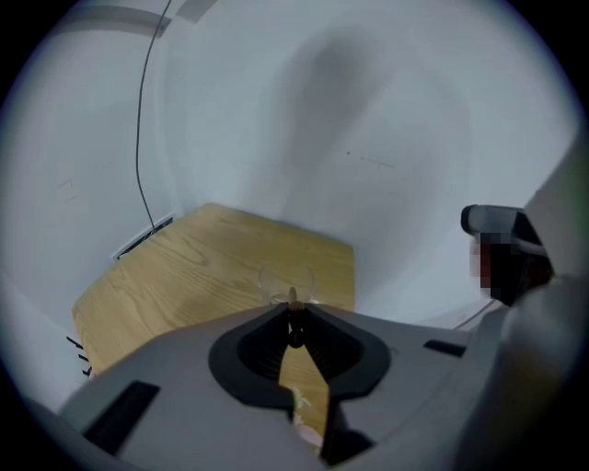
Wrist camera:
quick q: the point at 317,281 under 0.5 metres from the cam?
Yes.

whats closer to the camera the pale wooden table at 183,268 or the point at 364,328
point at 364,328

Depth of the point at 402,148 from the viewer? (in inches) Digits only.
10.5

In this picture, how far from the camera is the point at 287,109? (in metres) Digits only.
0.292

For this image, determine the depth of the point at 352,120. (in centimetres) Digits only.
27.1

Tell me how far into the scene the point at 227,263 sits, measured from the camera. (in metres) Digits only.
0.324

